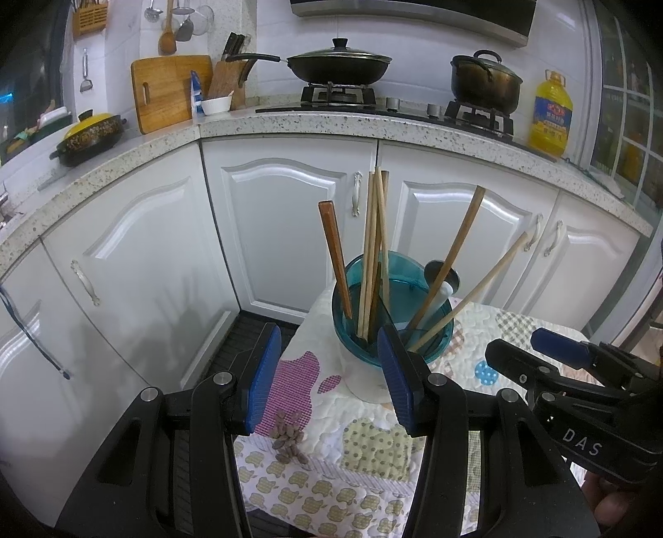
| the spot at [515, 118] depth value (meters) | 0.68 |
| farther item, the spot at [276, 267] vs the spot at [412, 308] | spot at [276, 267] |
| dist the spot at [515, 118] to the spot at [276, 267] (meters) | 1.11 |
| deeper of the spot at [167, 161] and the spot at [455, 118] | spot at [455, 118] |
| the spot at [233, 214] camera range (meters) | 0.68 |
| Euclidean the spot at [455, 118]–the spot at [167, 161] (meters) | 0.79 |
